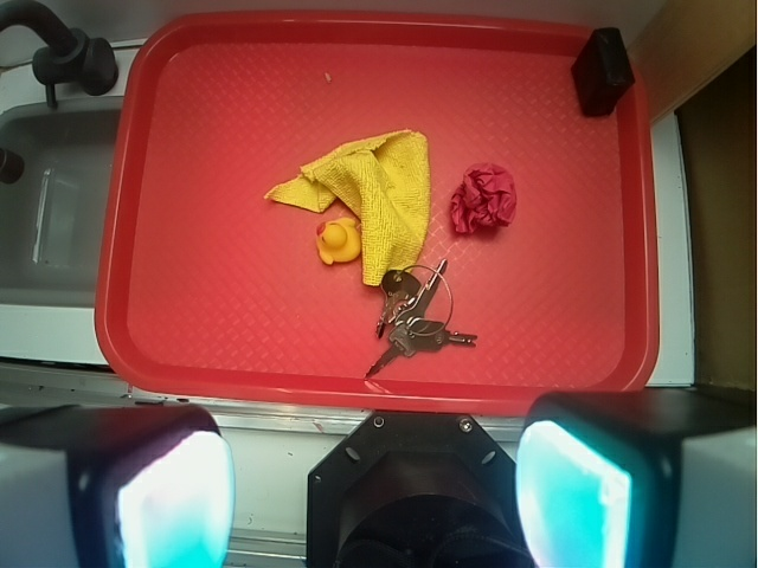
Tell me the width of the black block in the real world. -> 4.1 cm
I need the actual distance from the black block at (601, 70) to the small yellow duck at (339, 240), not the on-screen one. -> 22.8 cm
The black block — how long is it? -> 6.1 cm
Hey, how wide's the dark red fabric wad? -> 4.5 cm
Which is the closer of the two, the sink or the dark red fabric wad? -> the dark red fabric wad
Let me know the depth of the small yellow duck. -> 27.1 cm
